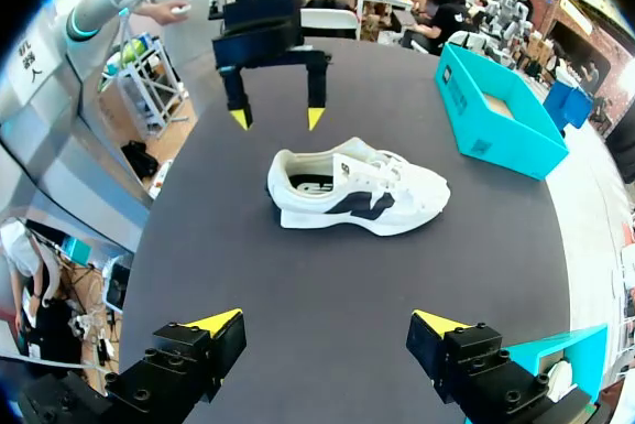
Query: width check, the sneaker vs 29 centimeters: is it wider
(A) Yes
(B) No
Result: (B) No
Query: Any idea how far the sneaker near x=357, y=185 is from the teal box near x=500, y=119?
(A) 19 centimeters
(B) 34 centimeters
Result: (B) 34 centimeters
